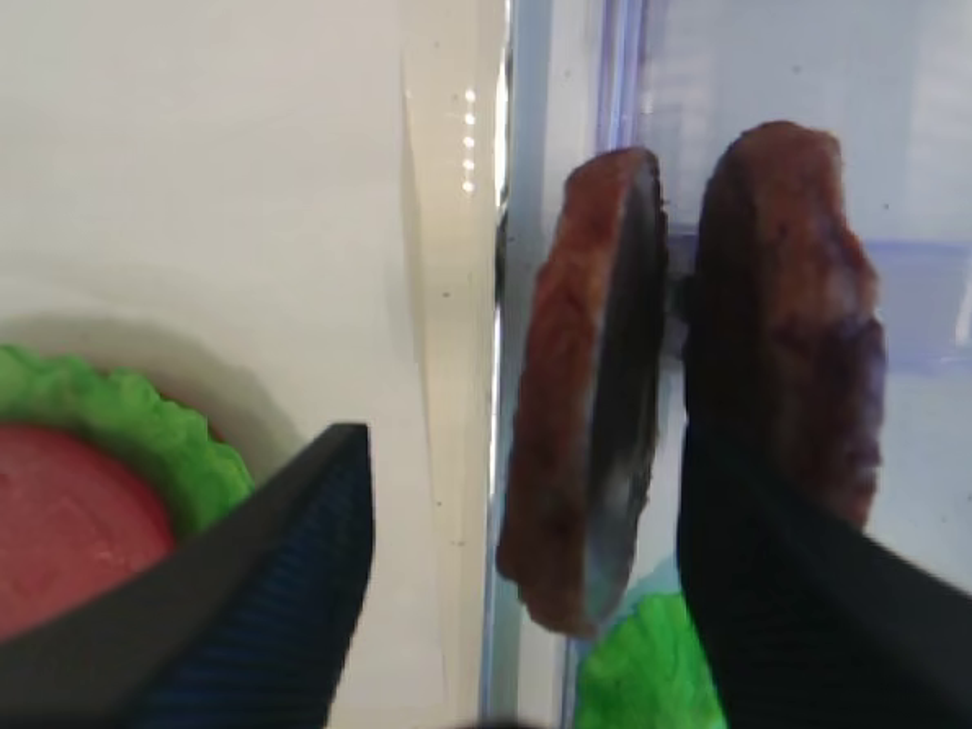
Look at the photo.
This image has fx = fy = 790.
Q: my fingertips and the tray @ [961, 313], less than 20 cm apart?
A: Yes.
